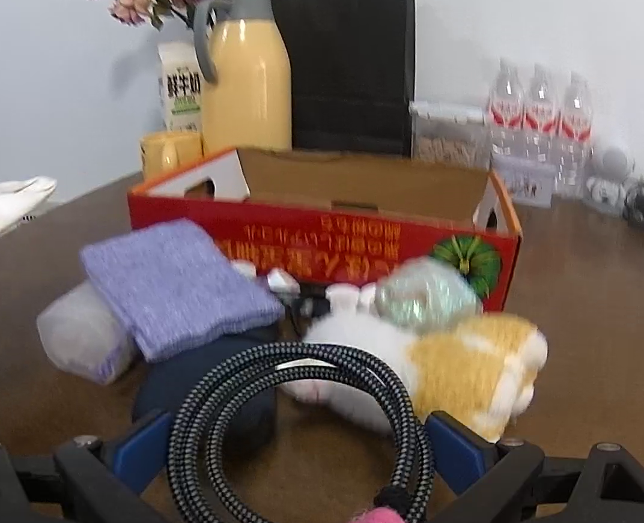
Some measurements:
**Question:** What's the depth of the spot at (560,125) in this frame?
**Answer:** 65.9 cm

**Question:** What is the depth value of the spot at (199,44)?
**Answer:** 55.4 cm

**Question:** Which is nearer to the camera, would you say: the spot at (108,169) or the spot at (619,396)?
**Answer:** The spot at (619,396)

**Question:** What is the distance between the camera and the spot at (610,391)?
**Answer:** 25.0 cm

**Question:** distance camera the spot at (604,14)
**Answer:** 58.8 cm

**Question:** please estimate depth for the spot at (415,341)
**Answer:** 20.2 cm

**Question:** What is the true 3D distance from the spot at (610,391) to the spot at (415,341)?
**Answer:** 17.0 cm

